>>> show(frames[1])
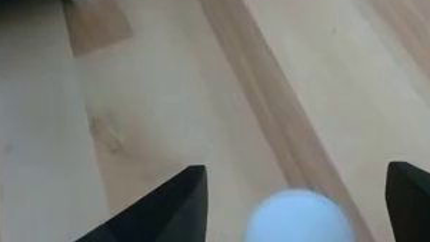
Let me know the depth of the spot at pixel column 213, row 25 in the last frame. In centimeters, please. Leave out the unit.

22.4

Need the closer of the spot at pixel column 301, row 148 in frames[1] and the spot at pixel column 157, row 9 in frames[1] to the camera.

spot at pixel column 301, row 148 in frames[1]

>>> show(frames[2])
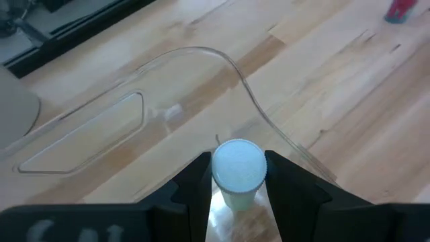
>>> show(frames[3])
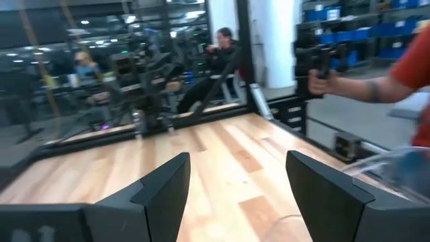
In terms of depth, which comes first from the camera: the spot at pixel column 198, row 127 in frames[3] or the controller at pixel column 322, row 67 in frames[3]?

controller at pixel column 322, row 67 in frames[3]

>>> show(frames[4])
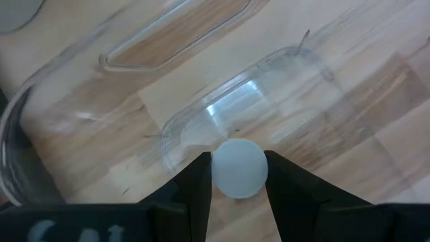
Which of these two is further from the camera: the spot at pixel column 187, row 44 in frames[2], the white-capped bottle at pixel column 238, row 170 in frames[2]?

spot at pixel column 187, row 44 in frames[2]

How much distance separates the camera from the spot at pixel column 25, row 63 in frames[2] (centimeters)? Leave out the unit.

29.5

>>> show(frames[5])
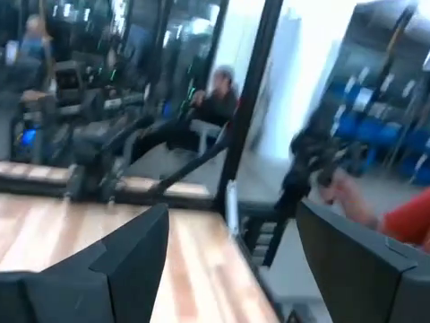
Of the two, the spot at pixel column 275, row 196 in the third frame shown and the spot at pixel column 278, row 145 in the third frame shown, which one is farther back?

spot at pixel column 278, row 145 in the third frame shown

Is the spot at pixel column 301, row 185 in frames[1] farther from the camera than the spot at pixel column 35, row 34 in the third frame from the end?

No

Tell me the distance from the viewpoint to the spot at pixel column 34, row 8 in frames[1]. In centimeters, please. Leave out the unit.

25.3

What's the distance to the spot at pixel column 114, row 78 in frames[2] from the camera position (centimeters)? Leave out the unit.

27.2

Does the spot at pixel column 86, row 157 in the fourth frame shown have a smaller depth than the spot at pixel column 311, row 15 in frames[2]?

Yes

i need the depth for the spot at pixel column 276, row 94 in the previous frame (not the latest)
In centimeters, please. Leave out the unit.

16.8

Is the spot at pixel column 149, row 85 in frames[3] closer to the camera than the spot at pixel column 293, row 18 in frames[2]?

No

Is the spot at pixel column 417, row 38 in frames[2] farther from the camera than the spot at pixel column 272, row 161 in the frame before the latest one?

Yes

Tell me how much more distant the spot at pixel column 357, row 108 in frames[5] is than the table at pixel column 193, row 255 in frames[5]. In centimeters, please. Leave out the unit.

343.1

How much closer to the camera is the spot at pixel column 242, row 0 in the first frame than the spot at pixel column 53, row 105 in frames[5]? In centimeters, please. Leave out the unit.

26.7

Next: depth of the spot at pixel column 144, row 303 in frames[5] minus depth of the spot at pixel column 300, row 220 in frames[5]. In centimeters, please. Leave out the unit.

-2.6

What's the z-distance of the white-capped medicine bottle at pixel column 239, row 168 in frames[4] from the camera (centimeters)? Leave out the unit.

9.1

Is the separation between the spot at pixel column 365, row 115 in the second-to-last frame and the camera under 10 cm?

No

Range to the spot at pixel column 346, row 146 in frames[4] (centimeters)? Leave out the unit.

16.0

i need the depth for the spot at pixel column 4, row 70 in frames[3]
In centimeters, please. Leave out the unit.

315.0

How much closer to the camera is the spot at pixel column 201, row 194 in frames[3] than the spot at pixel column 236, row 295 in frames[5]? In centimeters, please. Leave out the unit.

17.3

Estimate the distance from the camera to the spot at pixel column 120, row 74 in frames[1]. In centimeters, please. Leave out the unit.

22.0

